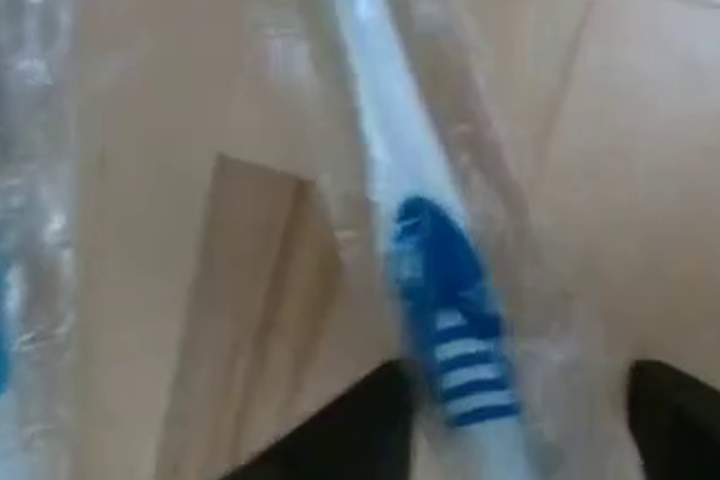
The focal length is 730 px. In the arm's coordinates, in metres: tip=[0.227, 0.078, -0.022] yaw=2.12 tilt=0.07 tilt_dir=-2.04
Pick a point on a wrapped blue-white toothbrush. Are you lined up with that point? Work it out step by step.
Wrapped blue-white toothbrush: at (423, 283)
Spot straight below the gripper: (532, 388)
Offset right in the picture ≈ -0.016 m
Offset up in the picture ≈ 0.018 m
Picture right, in the arm's axes = (cos(yaw), sin(yaw)) = (cos(2.12), sin(2.12)) = (-0.522, 0.853)
Picture up, in the arm's axes = (-sin(yaw), cos(yaw)) = (-0.853, -0.522)
Move = offset right · picture right + offset up · picture up = -0.016 · (-0.522, 0.853) + 0.018 · (-0.853, -0.522) = (-0.007, -0.023) m
Goal = tip + move = (0.227, 0.078) + (-0.007, -0.023) = (0.220, 0.055) m
Length of the move = √((-0.007)² + (-0.023)²) = 0.024 m
Lined up (within 0.02 m)? 0.024 ≥ 0.02, so no
